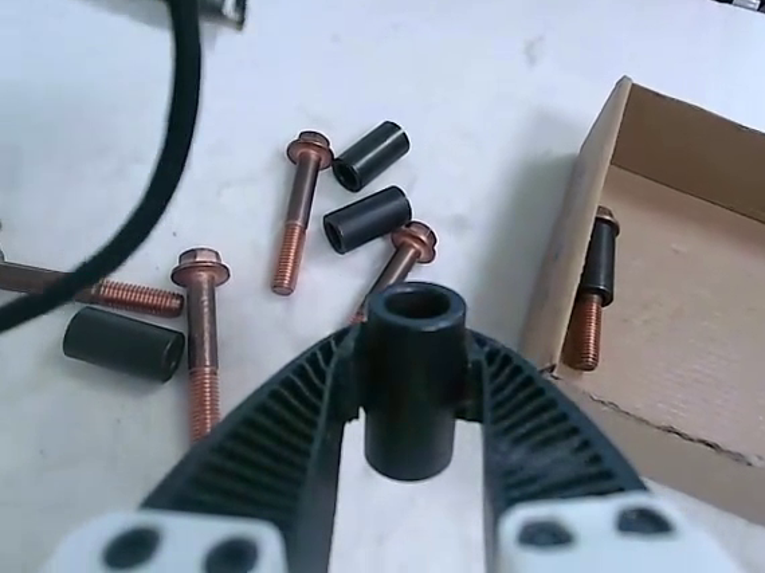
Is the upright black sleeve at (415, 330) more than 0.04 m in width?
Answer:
no
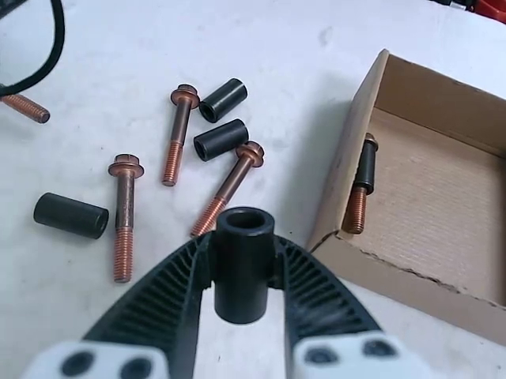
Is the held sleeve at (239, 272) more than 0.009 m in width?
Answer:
yes
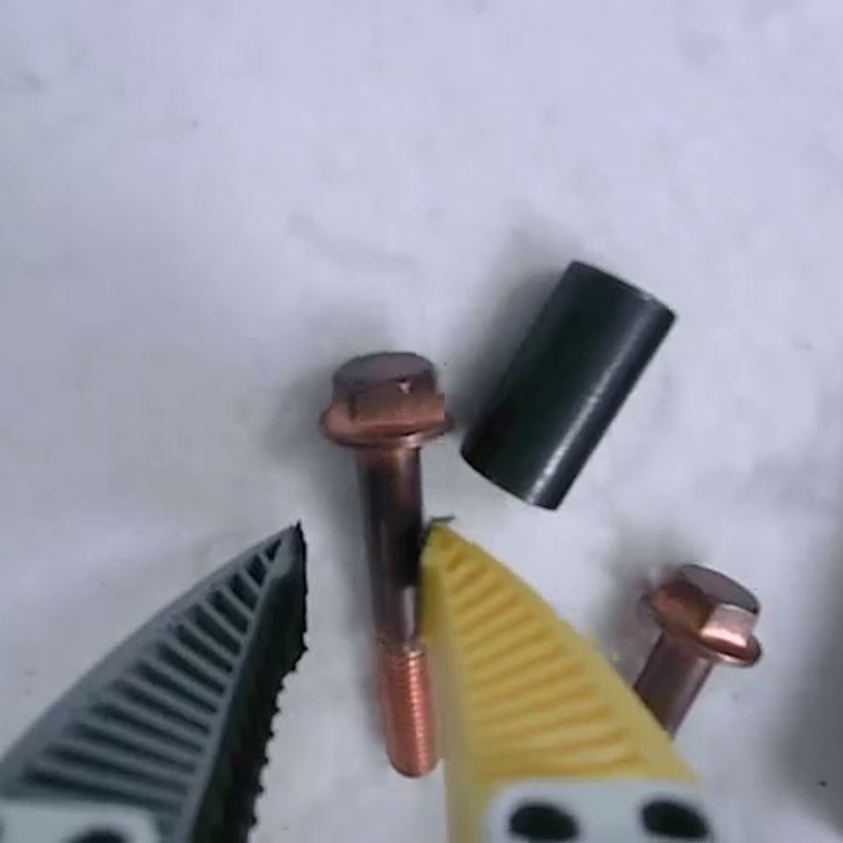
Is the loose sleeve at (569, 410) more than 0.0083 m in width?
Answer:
yes
